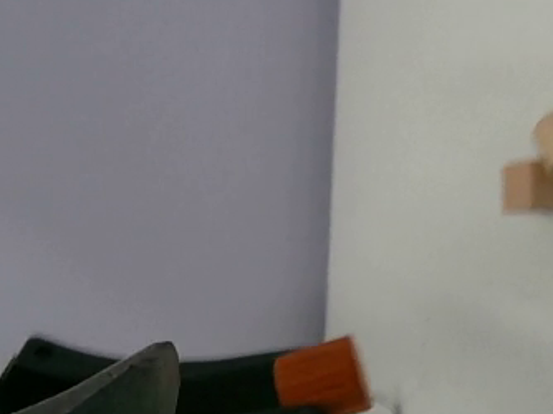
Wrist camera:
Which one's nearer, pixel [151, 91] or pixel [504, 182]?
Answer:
For pixel [151, 91] versus pixel [504, 182], closer to the camera is pixel [504, 182].
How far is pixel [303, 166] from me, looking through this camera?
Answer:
The estimated depth of pixel [303, 166] from the camera is 78.5 centimeters.
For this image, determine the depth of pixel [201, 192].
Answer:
Seen from the camera, pixel [201, 192] lies at a depth of 76.4 centimeters.
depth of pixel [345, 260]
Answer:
Seen from the camera, pixel [345, 260] lies at a depth of 72.0 centimeters.
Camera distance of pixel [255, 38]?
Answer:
Seen from the camera, pixel [255, 38] lies at a depth of 74.2 centimeters.
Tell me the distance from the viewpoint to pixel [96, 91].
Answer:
From the viewpoint of this photo, pixel [96, 91] is 71.6 centimeters away.
